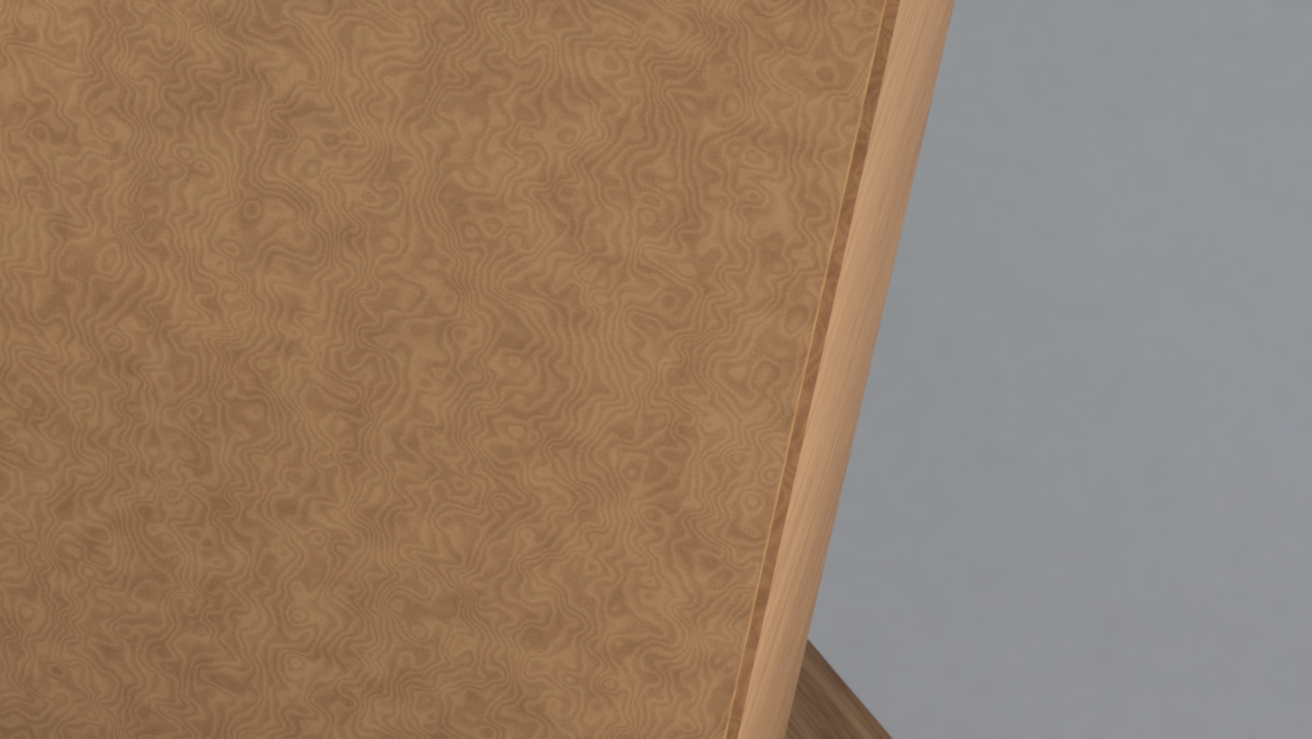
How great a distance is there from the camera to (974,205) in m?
3.408

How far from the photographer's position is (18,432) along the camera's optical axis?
4.026ft

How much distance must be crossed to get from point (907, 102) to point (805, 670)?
54.2 centimetres

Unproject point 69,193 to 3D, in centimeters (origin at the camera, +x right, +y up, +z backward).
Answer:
(-16.6, 5.0, -116.6)

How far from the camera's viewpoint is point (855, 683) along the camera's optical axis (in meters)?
2.953

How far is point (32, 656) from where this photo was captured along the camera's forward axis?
4.213ft

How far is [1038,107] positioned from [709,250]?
2.432 metres

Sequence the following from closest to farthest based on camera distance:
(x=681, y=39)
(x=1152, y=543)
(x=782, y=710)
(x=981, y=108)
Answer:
(x=681, y=39) → (x=782, y=710) → (x=1152, y=543) → (x=981, y=108)

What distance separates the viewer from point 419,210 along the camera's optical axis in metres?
1.139

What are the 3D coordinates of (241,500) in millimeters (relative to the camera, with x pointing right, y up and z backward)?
(-123, -39, -1222)

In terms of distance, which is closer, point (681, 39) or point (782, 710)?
point (681, 39)

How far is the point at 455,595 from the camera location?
4.021 feet

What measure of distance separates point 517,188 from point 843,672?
6.105ft

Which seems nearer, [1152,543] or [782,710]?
[782,710]

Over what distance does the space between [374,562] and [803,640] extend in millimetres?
357

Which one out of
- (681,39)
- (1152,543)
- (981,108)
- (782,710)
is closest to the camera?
(681,39)

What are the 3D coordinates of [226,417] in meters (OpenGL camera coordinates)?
(-0.126, -0.014, -1.204)

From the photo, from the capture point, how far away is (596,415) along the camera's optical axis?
1170 millimetres

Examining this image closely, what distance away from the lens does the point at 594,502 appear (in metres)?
1.190

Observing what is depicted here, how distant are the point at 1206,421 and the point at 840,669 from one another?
44.3cm

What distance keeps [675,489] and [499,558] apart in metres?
0.065

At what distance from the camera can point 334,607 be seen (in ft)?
4.069
